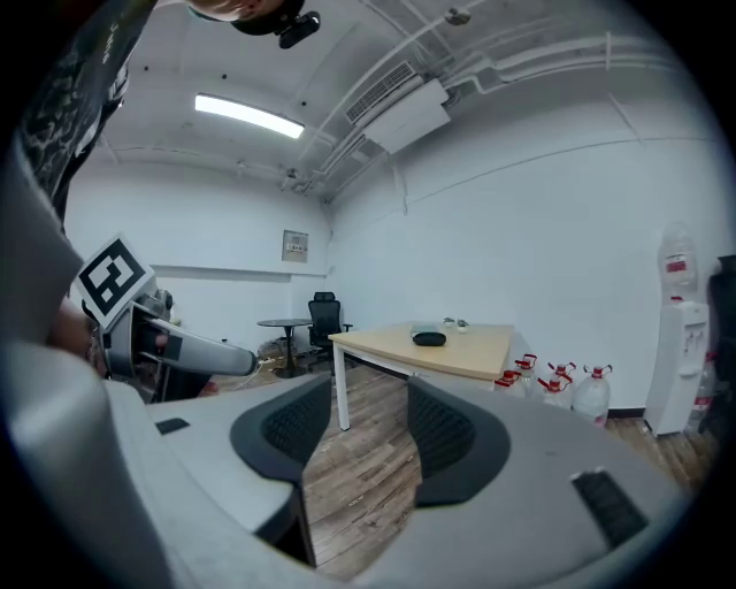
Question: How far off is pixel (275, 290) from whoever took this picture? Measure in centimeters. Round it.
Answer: About 265 cm.

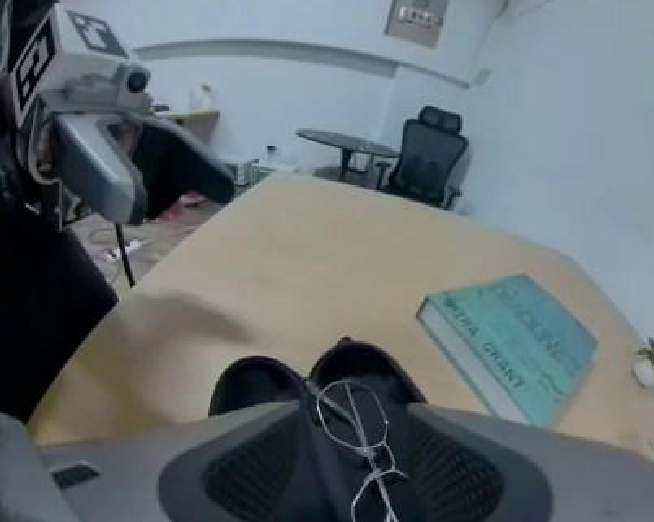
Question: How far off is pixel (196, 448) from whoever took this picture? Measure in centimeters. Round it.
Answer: About 6 cm.

